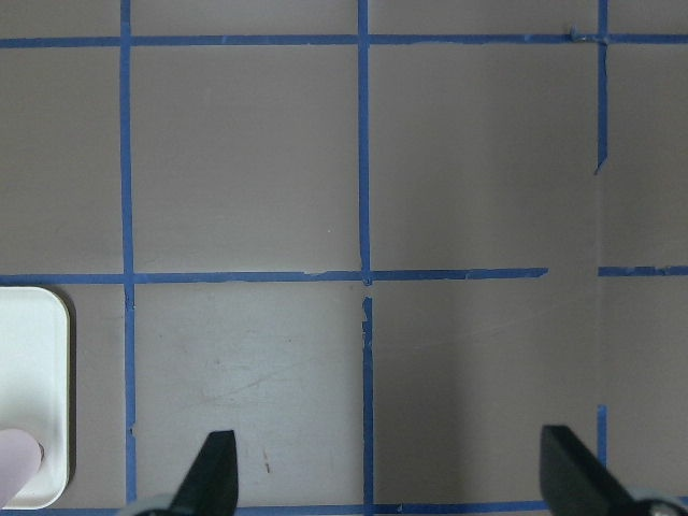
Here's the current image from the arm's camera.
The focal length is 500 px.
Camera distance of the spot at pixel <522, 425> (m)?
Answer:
0.512 meters
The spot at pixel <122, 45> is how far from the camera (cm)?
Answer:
50.1 centimeters
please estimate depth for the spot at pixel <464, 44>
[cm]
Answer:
50.8 centimeters
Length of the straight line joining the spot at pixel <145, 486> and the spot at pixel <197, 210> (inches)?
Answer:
11.3 inches
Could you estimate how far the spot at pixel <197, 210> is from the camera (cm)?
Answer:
50.4 centimeters
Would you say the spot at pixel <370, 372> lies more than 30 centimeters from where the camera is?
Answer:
yep
